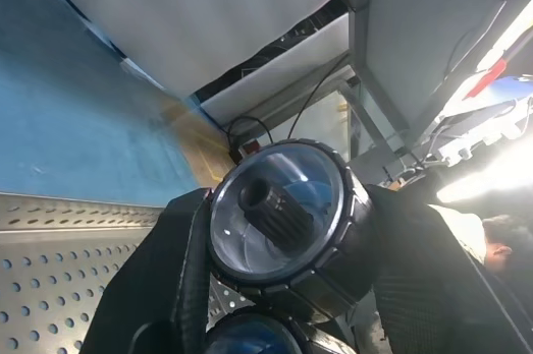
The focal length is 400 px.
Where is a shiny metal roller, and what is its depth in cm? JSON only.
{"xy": [283, 222], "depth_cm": 8.0}
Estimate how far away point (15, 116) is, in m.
0.303
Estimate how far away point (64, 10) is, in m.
0.530
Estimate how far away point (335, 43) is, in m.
0.984
